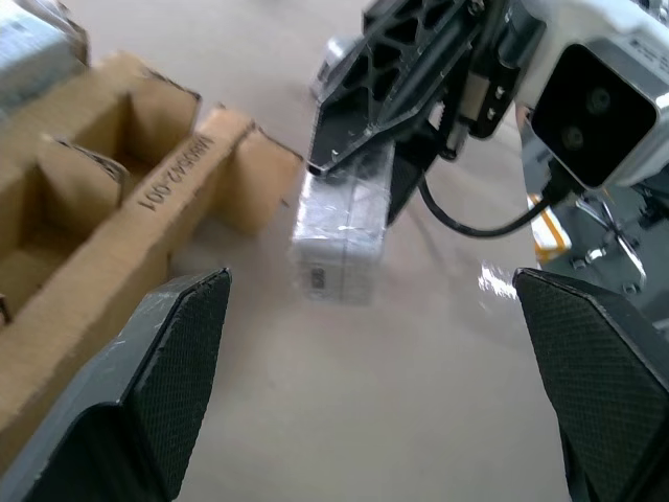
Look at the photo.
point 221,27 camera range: 26 cm
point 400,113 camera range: 11 cm
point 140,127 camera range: 16 cm
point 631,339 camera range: 6 cm
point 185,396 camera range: 7 cm
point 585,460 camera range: 7 cm
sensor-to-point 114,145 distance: 16 cm
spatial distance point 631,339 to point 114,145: 17 cm
